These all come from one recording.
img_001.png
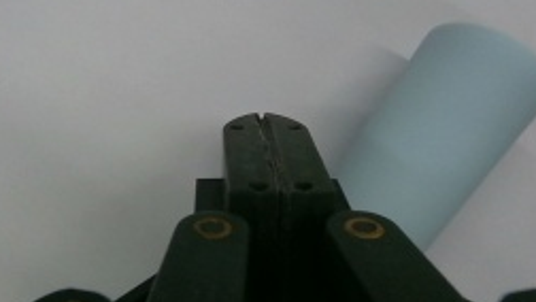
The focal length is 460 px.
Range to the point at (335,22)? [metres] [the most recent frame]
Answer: ~0.128 m.
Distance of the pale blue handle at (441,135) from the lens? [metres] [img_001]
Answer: ~0.128 m.
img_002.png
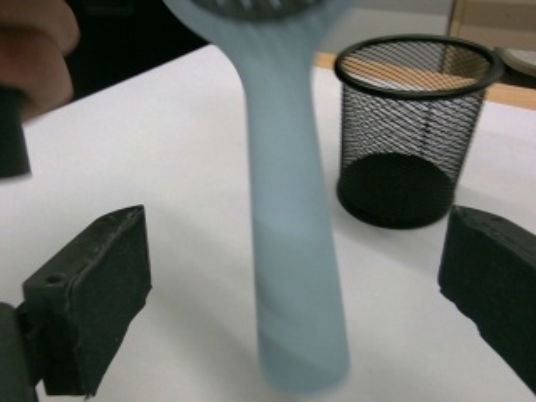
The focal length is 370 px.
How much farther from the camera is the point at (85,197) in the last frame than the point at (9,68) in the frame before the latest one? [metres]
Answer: 0.192 m.
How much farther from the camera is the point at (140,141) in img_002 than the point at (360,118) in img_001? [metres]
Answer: 0.246 m.
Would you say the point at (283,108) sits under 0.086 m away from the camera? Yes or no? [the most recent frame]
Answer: No.
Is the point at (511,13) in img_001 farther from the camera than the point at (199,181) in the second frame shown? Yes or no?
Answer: No.
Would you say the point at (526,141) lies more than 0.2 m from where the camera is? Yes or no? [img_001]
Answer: No.
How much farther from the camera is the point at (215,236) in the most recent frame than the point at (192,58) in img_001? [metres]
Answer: 0.134 m.
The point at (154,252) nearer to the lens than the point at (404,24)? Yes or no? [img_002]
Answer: Yes.
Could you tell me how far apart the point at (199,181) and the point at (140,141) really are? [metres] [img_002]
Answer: ~0.108 m.
